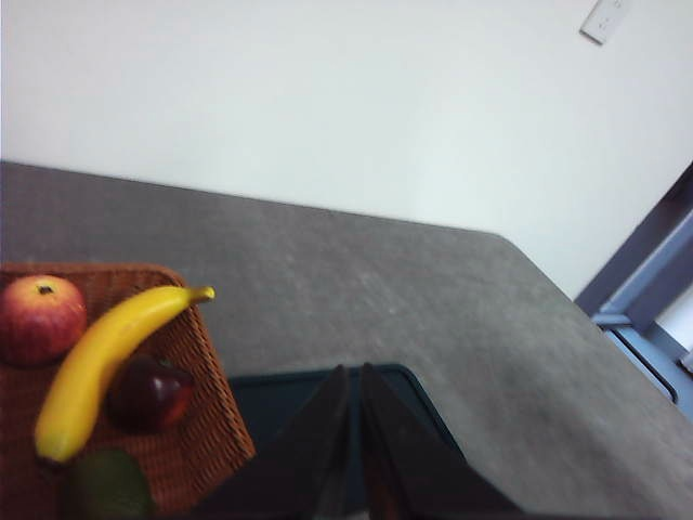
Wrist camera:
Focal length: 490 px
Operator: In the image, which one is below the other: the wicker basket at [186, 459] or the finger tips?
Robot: the wicker basket at [186, 459]
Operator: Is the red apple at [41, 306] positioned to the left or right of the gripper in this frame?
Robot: left
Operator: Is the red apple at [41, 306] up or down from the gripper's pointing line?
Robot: down
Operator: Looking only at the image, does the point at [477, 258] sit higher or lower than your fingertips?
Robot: higher
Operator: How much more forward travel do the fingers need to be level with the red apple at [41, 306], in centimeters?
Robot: 25.6
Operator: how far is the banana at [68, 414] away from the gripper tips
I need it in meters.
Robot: 0.344
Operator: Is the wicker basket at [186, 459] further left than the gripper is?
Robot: yep
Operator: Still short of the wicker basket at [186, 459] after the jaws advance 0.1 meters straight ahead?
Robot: yep
